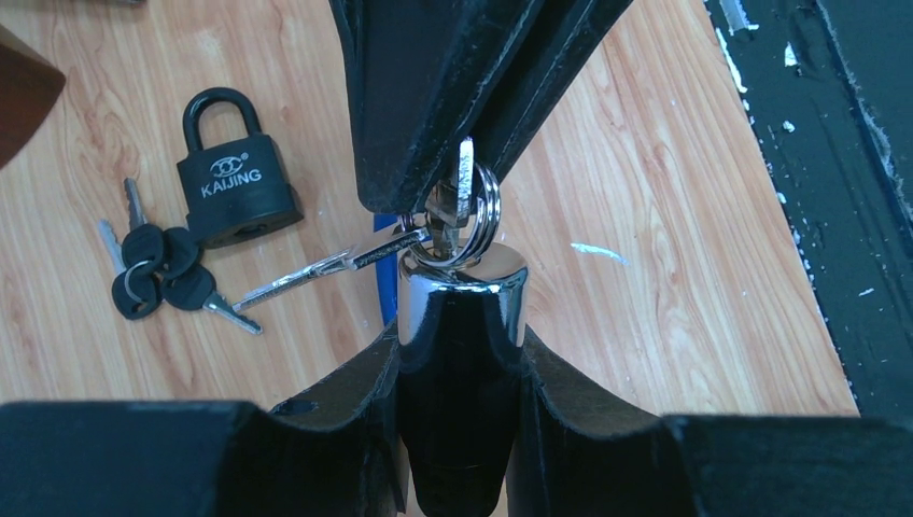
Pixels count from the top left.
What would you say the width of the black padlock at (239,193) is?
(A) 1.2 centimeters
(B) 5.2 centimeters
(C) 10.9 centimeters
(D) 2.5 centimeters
B
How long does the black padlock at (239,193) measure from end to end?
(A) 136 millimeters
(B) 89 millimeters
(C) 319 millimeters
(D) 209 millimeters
B
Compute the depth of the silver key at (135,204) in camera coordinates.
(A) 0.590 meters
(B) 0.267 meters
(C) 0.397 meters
B
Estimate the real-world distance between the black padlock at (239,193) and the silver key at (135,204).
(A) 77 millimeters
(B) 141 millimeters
A
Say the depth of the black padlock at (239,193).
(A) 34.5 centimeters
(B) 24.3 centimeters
B
